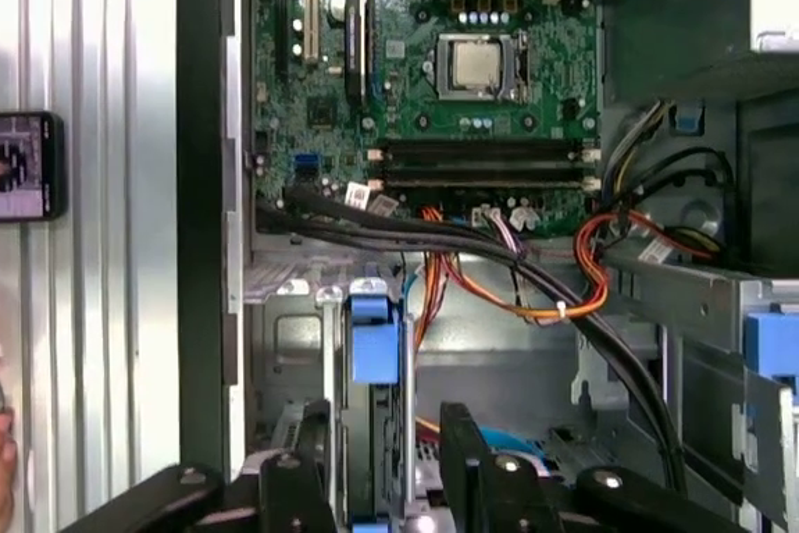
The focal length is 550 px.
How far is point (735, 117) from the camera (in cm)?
39.8
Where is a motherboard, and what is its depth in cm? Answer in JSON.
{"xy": [427, 25], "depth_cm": 38.9}
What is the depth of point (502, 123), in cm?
38.9
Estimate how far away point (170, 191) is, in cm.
40.9
